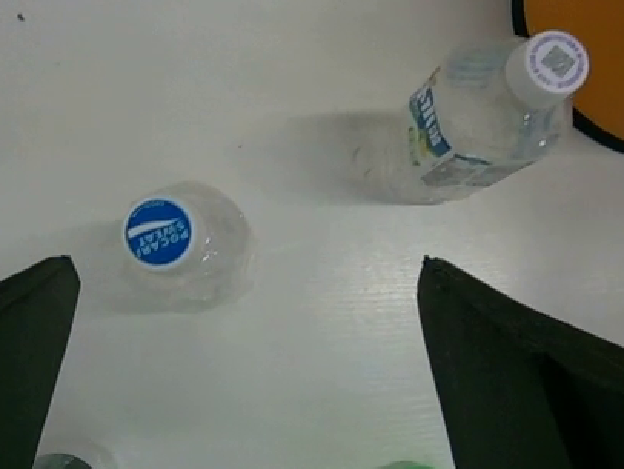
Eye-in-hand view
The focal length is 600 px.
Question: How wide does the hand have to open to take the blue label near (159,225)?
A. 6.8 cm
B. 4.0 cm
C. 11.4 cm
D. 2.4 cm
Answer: D

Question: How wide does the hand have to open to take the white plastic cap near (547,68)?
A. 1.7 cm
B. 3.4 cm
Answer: B

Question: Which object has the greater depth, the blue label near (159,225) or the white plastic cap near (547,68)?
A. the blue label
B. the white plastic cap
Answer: B

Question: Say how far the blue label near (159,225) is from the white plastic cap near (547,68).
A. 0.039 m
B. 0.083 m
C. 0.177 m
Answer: C

